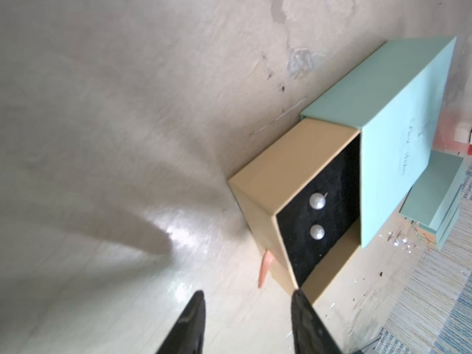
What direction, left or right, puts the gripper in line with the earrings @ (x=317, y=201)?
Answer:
right
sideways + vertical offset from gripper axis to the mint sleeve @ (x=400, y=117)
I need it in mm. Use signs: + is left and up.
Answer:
-78, 60
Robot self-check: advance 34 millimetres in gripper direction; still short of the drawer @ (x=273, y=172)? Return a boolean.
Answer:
False
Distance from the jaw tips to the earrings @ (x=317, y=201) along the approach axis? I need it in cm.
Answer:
3.7
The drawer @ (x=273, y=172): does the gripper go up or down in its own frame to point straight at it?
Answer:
up
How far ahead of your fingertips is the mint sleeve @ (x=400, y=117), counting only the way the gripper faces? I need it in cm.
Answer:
5.2
